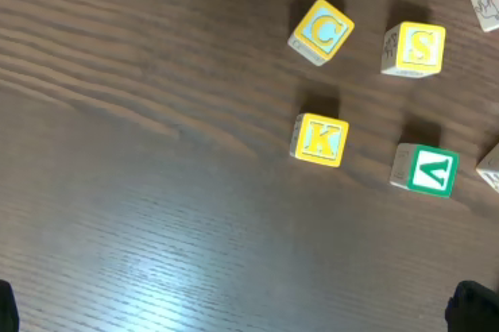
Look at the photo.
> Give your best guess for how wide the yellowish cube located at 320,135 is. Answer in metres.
About 0.034 m
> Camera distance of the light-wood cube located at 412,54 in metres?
About 0.283 m
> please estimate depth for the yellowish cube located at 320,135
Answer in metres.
About 0.285 m
